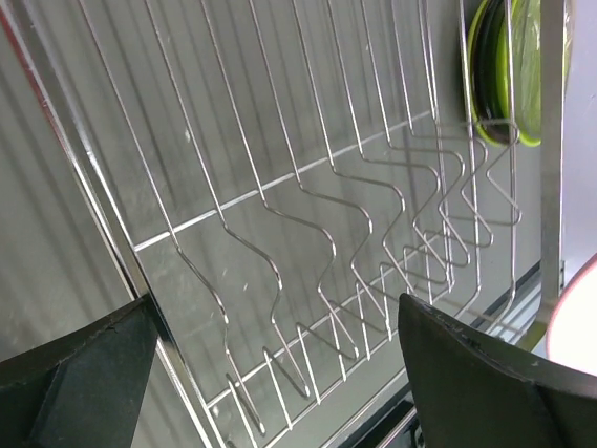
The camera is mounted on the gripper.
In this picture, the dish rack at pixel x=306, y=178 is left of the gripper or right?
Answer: It's right for the dish rack.
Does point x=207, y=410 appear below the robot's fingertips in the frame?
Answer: Yes.
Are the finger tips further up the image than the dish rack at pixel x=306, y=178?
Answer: No.
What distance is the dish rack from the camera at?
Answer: Somewhere near 11.8 inches.
